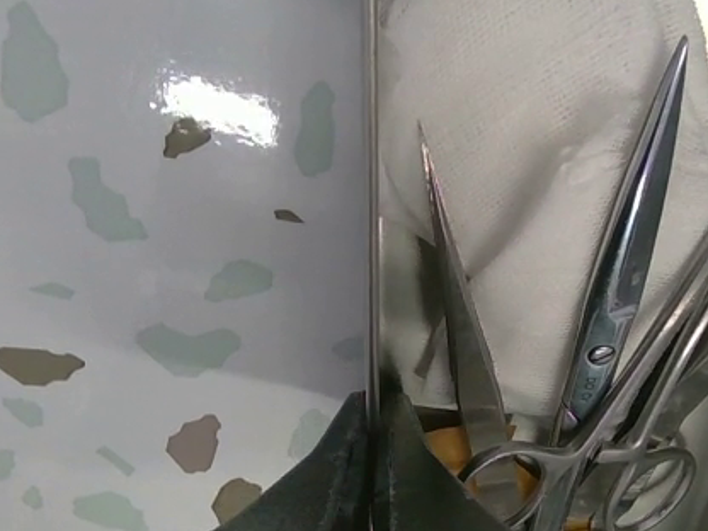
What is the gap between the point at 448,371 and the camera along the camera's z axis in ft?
0.456

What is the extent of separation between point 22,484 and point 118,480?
2.4cm

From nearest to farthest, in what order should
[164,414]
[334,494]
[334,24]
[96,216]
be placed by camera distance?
1. [334,494]
2. [334,24]
3. [96,216]
4. [164,414]

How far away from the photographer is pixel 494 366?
0.424 ft

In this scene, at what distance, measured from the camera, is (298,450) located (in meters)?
0.163

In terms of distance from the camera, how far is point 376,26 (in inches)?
3.86

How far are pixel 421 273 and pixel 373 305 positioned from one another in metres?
0.012

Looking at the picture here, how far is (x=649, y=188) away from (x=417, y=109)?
39 millimetres

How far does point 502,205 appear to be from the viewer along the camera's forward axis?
0.109m

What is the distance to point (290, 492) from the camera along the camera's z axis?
0.090 m

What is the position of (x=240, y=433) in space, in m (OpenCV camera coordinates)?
(-0.027, 0.040, 0.161)

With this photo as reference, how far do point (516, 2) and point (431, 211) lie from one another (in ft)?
0.117

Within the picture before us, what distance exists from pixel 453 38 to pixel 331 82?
0.090 feet

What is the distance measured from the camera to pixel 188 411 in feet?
0.519

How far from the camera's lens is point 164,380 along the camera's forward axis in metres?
0.154

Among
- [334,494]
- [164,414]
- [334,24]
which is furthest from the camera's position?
[164,414]

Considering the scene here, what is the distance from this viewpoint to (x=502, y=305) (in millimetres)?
119

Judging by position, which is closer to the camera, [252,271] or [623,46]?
[623,46]

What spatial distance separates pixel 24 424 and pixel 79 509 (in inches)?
1.19

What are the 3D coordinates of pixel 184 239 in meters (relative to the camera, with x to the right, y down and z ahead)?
(-0.033, -0.005, 0.135)

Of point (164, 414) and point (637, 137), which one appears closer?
point (637, 137)

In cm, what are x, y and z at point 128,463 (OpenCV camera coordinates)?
(-5.6, 4.9, 16.8)

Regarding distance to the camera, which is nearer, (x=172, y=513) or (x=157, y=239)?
(x=157, y=239)
